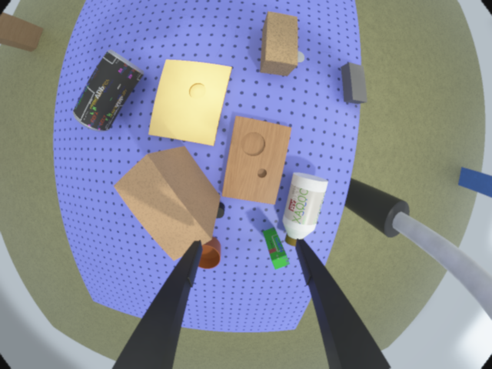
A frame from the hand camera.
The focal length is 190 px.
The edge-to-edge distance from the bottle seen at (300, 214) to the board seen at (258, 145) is 1.6 cm.
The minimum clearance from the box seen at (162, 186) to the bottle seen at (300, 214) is 9.9 cm.
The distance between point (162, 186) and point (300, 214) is 18.5 cm.
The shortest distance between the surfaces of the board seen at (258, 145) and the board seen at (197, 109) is 2.2 cm.
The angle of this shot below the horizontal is 75 degrees.
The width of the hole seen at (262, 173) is 1.4 cm.
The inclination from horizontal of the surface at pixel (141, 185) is 0 degrees.
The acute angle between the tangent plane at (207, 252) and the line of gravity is 90 degrees.
